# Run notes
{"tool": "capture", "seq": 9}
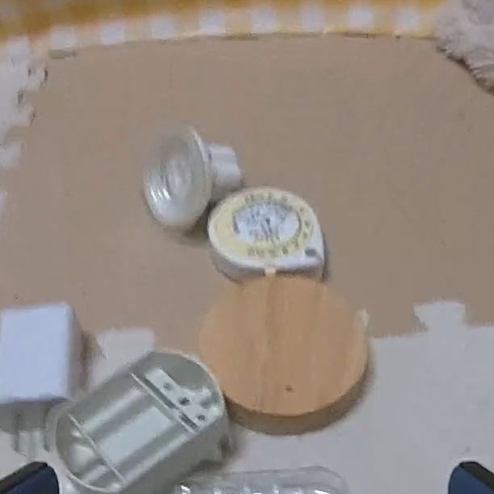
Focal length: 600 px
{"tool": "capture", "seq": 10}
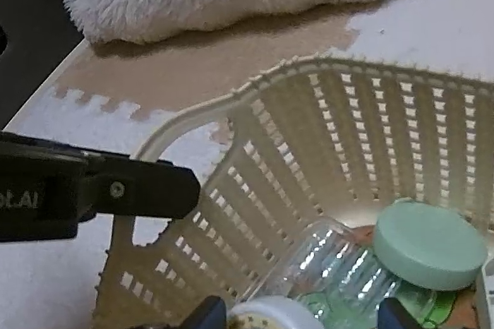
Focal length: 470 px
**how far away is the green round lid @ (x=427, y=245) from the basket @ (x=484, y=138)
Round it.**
It comes to 5 cm.

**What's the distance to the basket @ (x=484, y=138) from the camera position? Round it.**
Depth: 17 cm.

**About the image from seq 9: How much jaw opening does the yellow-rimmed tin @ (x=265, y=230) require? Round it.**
I'd estimate 5 cm.

